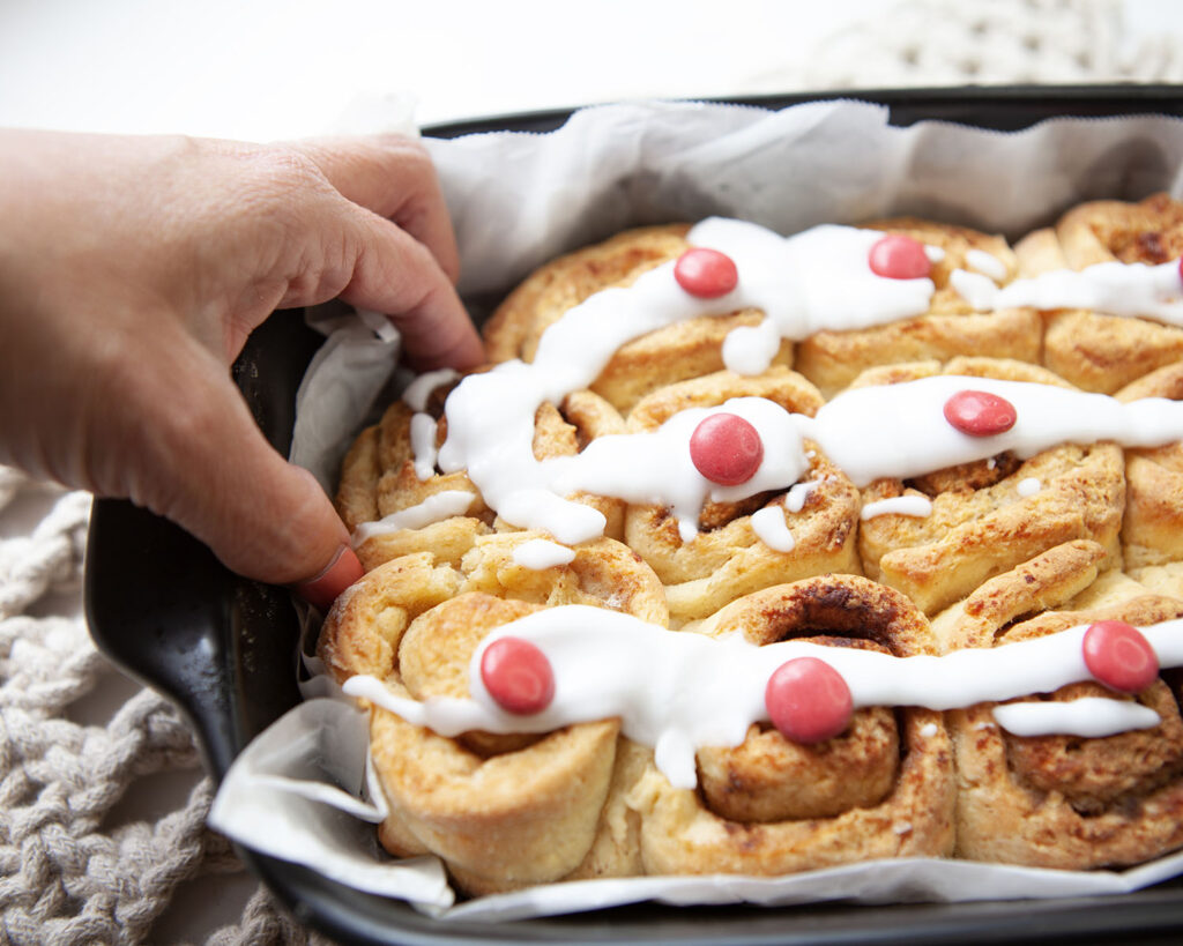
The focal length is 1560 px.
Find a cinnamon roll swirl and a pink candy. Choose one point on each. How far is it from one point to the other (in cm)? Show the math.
Cinnamon roll swirl: pixel (485, 769), depth ≈ 26.3 cm
Pink candy: pixel (808, 700), depth ≈ 26.2 cm
Gap across the image ≈ 5.5 cm
Depth gap = 26.3 - 26.2 = 0.1 cm
Straight-line distance = √(gap across the image² + depth gap²) = √(5.5² + 0.1²) = 5.5 cm
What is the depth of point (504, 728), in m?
0.26
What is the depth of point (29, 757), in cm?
30.5
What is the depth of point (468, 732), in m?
0.27
